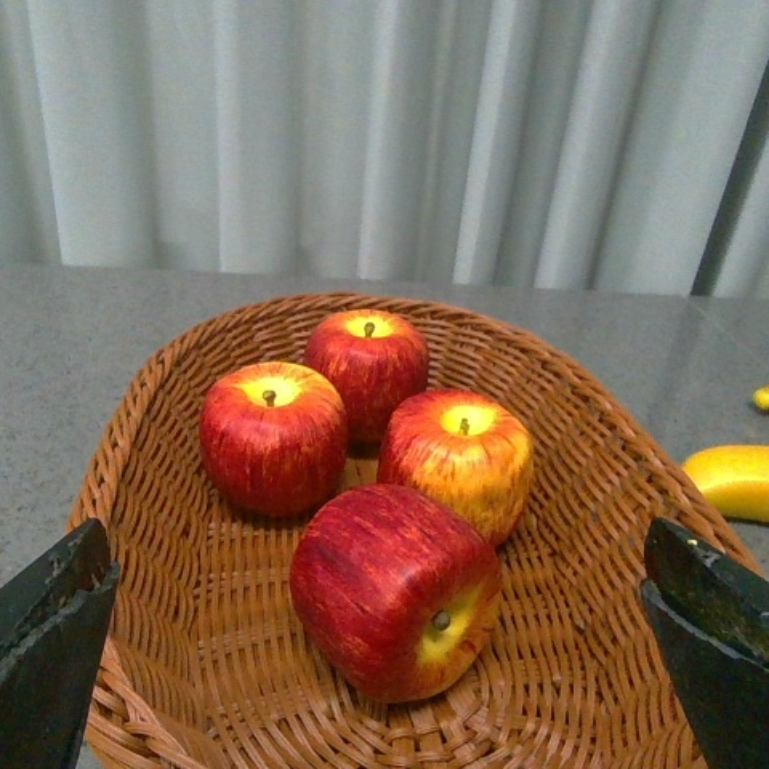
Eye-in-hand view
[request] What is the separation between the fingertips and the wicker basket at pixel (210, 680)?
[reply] about 16.1 cm
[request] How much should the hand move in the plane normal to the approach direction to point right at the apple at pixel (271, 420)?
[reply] left: 2.5 cm, down: 8.0 cm
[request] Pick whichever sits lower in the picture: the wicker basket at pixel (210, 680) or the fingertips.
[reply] the wicker basket at pixel (210, 680)
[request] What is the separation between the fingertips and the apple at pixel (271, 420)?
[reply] about 17.9 cm
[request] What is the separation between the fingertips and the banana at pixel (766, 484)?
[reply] about 32.0 cm
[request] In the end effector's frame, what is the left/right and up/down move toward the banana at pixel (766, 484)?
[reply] right: 22.7 cm, down: 13.4 cm
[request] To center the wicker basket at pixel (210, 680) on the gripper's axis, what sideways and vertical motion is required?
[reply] left: 4.5 cm, down: 13.7 cm
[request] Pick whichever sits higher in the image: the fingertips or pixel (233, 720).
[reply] the fingertips
